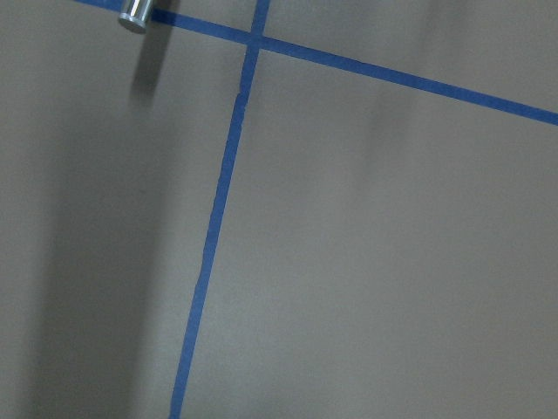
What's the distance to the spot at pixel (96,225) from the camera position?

12.7 in

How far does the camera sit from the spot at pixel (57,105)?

12.3 in

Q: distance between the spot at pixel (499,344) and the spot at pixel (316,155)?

9.6 in

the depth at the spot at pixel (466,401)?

14.6 in

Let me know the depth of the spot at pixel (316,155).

13.3 in

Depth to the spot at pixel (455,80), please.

13.6 in

